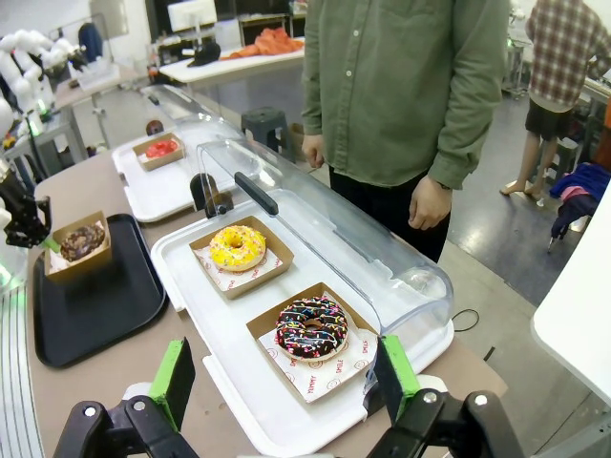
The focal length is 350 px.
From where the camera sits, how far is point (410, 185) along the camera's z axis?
2.284ft

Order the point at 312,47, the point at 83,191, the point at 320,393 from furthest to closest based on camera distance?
the point at 83,191 > the point at 312,47 > the point at 320,393

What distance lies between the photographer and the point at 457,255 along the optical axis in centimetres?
164.7

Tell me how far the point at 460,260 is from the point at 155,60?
12.736ft

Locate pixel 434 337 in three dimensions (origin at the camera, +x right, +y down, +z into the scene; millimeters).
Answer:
(174, 137, 431)

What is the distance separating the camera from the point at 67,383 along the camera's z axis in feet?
1.318

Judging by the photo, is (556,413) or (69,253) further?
(556,413)

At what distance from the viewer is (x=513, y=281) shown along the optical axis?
147.6cm

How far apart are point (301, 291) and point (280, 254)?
0.111 metres

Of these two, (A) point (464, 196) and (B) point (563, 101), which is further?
(A) point (464, 196)

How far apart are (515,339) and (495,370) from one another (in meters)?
0.192

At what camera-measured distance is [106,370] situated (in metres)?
0.424

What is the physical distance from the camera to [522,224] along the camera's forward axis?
1.786m

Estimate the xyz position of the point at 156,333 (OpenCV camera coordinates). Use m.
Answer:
(-0.227, 0.148, 0.477)

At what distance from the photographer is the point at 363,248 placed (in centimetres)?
44.0

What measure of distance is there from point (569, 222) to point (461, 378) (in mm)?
1622

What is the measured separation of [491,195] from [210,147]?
200.1cm

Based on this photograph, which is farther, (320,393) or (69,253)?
(69,253)

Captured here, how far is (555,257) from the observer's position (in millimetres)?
1570

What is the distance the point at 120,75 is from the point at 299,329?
8.316 feet

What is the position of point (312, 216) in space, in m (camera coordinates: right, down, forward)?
(0.010, -0.030, 0.531)

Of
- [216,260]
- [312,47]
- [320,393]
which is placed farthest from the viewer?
[312,47]

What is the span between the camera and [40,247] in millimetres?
643
